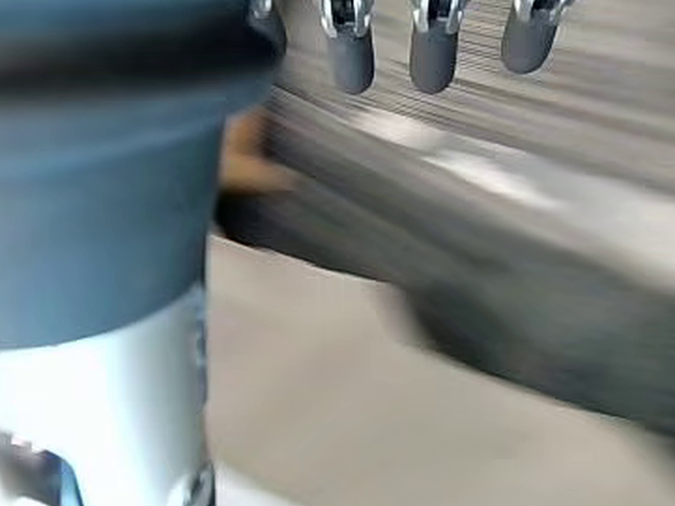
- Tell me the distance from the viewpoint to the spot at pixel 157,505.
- Around 10.7 cm.
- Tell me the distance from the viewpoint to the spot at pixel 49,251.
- Around 7.1 cm.
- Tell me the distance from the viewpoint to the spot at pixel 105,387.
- Around 8.9 cm.
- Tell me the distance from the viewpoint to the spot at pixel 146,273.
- Around 7.9 cm.
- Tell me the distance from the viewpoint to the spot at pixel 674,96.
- Around 55.7 cm.
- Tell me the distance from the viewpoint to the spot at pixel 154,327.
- Around 8.7 cm.
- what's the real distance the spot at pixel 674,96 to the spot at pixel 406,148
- Around 34.6 cm.
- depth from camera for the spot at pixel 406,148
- Around 78.8 cm.
